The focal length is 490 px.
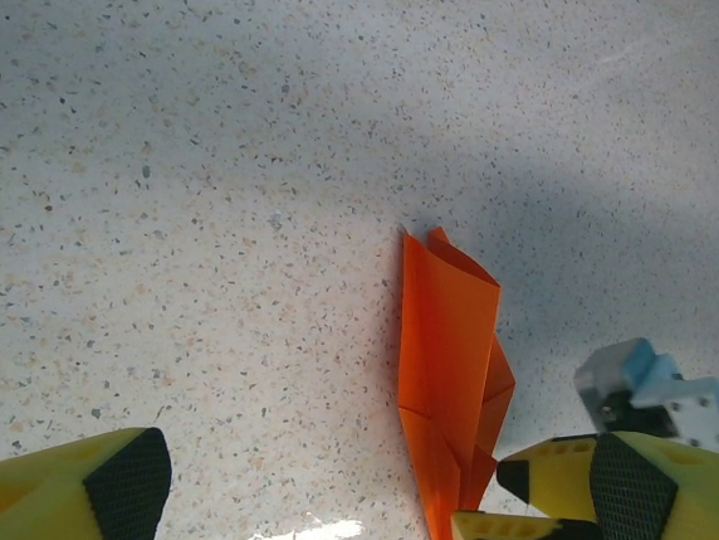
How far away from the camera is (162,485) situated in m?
0.093

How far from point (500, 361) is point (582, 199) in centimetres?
16.2

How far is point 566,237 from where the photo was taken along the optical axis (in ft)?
1.227

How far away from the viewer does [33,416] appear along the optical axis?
19.3 cm

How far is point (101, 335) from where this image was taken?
0.207 metres

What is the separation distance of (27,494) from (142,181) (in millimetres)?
172

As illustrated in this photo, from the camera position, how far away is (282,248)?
0.827 feet

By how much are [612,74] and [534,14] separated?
0.105m

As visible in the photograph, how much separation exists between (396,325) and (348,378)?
42 millimetres

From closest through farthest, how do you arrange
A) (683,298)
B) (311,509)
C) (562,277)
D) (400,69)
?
(311,509), (400,69), (562,277), (683,298)

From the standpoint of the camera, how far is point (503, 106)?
34.6 cm

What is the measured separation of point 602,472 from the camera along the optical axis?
3.45 inches

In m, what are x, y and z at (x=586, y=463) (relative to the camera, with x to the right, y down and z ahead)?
(0.118, 0.101, 0.249)

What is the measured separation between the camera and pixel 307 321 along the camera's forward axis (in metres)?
0.256

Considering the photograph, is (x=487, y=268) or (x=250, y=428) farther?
(x=487, y=268)

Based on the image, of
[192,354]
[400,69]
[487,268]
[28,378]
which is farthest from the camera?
[487,268]

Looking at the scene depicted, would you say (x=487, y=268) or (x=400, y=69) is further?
(x=487, y=268)

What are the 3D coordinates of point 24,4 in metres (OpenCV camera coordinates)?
(-0.136, -0.108, 0.202)

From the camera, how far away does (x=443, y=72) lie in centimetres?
31.9

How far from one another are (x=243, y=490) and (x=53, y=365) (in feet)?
0.332

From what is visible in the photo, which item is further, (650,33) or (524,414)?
(650,33)

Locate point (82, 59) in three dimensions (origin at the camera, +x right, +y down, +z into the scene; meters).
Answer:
(-0.118, -0.090, 0.211)

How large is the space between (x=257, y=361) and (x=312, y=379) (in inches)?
1.25
